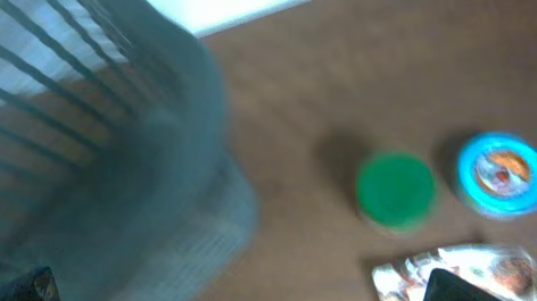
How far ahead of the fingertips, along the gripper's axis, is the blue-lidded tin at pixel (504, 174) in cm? Still 23.7 centimetres.
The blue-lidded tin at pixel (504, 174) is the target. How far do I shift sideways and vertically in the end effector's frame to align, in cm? Move the gripper 24.7 centimetres right and 9.3 centimetres down.
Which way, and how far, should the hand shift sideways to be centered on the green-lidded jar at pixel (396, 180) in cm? Should be 13.5 centimetres right.
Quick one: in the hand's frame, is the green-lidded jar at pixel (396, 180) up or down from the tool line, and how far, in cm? It's 8.8 centimetres down.
